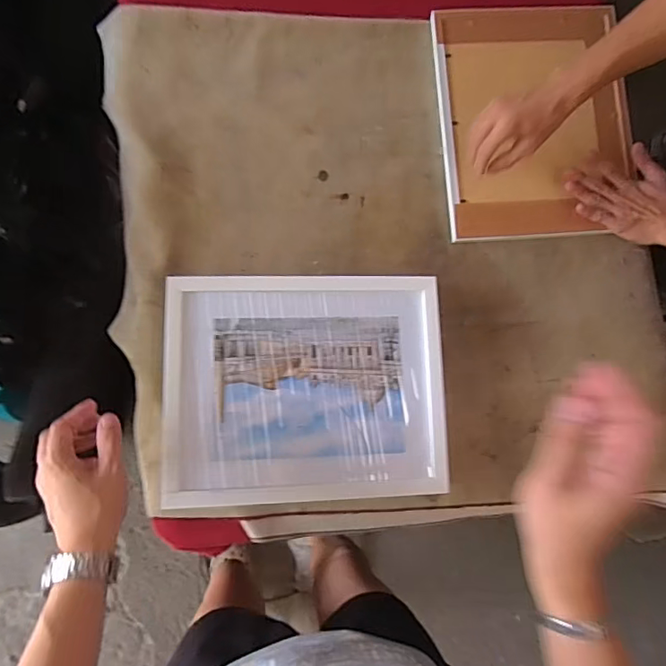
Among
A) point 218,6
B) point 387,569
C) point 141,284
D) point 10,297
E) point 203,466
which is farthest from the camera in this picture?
point 387,569

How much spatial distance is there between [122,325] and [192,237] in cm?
14.5

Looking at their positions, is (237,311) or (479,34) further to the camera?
(479,34)

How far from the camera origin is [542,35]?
27.48 inches

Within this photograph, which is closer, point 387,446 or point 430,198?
point 387,446

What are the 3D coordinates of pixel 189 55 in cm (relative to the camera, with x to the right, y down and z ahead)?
(-19.0, -37.0, 69.2)

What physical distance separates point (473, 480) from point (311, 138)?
499 millimetres

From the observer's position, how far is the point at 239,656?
1.896 ft

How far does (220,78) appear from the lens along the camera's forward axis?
69.0cm

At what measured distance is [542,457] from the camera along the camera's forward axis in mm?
350

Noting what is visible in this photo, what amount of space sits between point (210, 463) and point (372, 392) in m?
0.21

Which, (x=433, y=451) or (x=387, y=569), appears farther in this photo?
(x=387, y=569)

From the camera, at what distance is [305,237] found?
0.69 metres

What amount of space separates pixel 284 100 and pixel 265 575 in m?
1.11

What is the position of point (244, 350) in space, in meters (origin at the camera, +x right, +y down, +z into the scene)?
(-0.105, 0.020, 0.618)

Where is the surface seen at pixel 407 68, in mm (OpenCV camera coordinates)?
(103, -366, 706)

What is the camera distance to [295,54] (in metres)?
0.69

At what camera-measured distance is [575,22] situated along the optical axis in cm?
69.9

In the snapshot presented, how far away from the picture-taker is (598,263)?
0.69m

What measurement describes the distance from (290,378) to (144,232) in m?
0.26

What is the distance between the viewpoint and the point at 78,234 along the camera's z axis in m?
1.14

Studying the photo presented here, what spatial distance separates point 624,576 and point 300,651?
49.65 inches

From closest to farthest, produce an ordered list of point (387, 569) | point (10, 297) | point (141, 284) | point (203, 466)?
point (203, 466) < point (141, 284) < point (10, 297) < point (387, 569)
